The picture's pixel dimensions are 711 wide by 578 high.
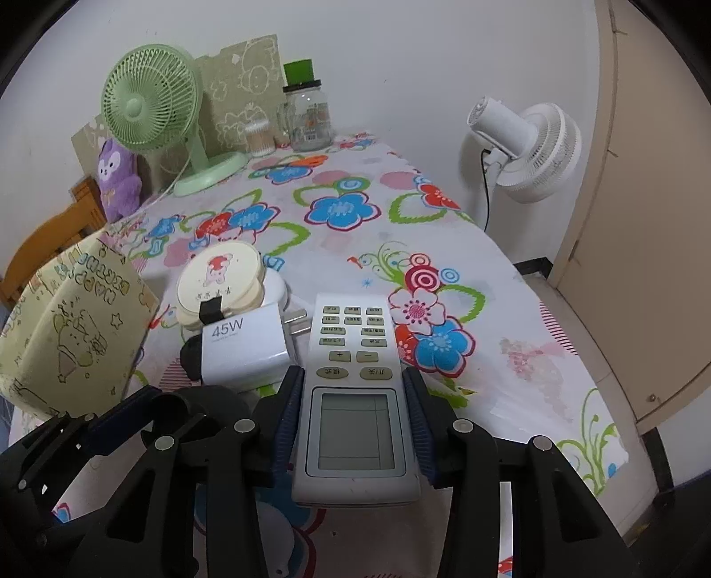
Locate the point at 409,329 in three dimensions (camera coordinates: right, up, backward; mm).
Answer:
(37, -16, -173)

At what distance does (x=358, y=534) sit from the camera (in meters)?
0.10

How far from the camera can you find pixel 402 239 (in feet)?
0.78

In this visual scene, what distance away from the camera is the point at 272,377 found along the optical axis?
15.0 cm

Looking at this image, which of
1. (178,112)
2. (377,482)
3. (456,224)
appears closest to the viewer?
(377,482)

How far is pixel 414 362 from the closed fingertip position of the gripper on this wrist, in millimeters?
45

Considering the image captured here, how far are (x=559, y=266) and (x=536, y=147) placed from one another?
0.81m

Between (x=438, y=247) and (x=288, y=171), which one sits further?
(x=288, y=171)

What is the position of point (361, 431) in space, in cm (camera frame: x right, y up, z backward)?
(0.3, -4.7, -9.3)

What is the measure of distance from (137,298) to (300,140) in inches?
15.76

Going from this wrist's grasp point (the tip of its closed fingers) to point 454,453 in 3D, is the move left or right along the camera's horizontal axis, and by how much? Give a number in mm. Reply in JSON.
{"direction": "right", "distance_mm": 29}

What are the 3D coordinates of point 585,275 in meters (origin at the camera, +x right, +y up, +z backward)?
(0.994, 0.122, -0.855)

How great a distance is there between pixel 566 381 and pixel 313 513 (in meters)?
0.17

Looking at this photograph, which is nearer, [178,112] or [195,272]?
[195,272]

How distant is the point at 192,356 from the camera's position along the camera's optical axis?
0.17 m

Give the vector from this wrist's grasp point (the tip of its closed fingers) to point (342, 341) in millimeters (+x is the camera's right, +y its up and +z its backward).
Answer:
(-6, 19, -2)

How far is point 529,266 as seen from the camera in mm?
1092

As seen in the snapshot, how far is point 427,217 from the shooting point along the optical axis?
0.26 meters

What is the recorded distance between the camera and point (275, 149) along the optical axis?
0.51m

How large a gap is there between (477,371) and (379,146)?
43.3 centimetres

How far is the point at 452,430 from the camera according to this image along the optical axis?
73mm

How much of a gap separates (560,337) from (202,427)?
0.725 feet

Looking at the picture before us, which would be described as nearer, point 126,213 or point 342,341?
point 342,341

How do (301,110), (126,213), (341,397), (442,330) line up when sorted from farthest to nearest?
(126,213), (301,110), (442,330), (341,397)

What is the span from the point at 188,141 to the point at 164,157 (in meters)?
0.17

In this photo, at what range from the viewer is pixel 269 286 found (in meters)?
0.19

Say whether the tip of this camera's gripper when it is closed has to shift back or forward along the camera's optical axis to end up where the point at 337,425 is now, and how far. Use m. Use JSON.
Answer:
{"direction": "back", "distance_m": 0.035}
